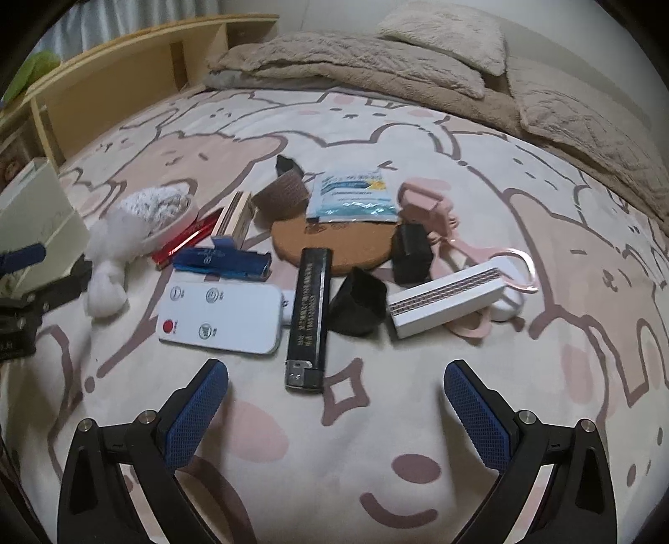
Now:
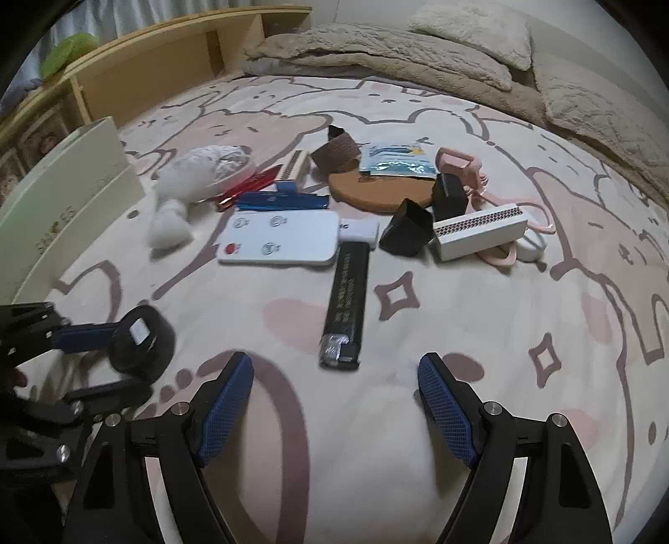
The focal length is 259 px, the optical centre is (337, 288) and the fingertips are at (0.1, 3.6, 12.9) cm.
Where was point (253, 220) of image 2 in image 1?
[188, 292]
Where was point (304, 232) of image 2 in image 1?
[241, 314]
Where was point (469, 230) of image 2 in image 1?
[431, 306]
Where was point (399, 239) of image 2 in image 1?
[347, 319]
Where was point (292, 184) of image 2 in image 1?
[229, 240]
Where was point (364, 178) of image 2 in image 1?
[312, 226]
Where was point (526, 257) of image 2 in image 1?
[502, 317]
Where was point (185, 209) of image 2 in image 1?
[122, 270]
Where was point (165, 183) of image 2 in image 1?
[99, 239]
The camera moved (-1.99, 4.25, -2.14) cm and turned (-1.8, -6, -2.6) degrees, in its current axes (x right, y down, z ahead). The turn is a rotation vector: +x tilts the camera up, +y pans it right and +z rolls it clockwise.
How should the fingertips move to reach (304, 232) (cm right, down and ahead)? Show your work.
Match in image 1: (241, 314)
Lens distortion: small
With the camera's turn undone = (241, 314) rotated by (1.8, 6, 2.6) degrees = (270, 301)
Disparity in y = 301 - 232 = 69 px
Pixels from centre = 301 - 288 = 13 px
Depth = (focal length * move down - pixels from centre * move ahead) / disparity = (259 * 4.25 - 13 * (-2.14)) / 69 = (1100.75 - (-27.82)) / 69 = 1128.57 / 69 = 16.4 cm
Right of the camera = (x - centre x) * depth / focal length = (304 - 337) * 16.4 / 259 = -2.1 cm
Down from the camera = (y - centre y) * depth / focal length = (232 - 288) * 16.4 / 259 = -3.5 cm
Offset = (right, down, depth) - fingertips = (-2.1, -3.5, 16.4) - (0.1, 3.6, 12.9) = (-2.2, -7.1, 3.5) cm
Between the fingers? no
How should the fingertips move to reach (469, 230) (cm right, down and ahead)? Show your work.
Match in image 1: (431, 306)
Lens distortion: too large to triangulate
Depth by eye: about 13.9 cm
Right of the camera: about 8.0 cm
Down from the camera: about -3.5 cm
Offset = (right, down, depth) - fingertips = (8.0, -3.5, 13.9) - (0.1, 3.6, 12.9) = (7.9, -7.1, 1.0) cm
Between the fingers? no
